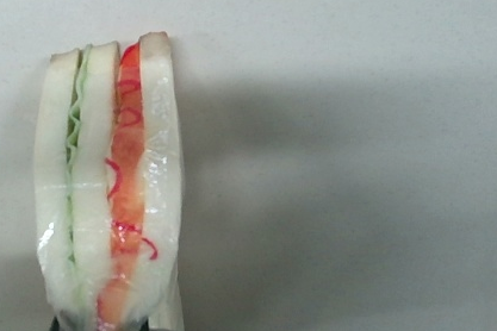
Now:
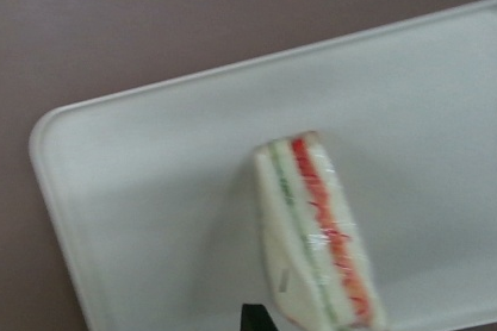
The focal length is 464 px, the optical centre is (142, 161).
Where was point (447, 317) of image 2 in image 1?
out of view
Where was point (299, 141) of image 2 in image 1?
[133, 48]
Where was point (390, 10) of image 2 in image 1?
out of view
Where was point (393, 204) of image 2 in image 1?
[307, 196]
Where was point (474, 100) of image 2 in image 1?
[473, 13]
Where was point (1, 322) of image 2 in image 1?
out of view
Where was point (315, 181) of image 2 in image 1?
[134, 123]
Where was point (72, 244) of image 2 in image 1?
out of view
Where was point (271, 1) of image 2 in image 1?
out of view
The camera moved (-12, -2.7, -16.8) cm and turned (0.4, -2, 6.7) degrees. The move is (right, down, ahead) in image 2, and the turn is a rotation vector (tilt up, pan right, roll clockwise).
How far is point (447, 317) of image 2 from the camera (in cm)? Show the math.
Match in image 1: out of view, so can't triangulate
Depth by eye: about 39.7 cm
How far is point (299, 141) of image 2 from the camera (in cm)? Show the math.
Match in image 1: (133, 48)
Lens distortion: small
With the camera's turn undone = (133, 48) rotated by (-0.4, 2, -6.7) degrees = (136, 52)
Disparity in x = 136 - 299 = -163 px
Pixels from centre = 136 - 142 = -6 px
Depth = (focal length * move right - pixels from centre * move ahead) / disparity = (464 * (-12) - (-6) * (-16.8)) / (-163) = (-5568 - 100.8) / (-163) = -5668.8 / (-163) = 34.8 cm
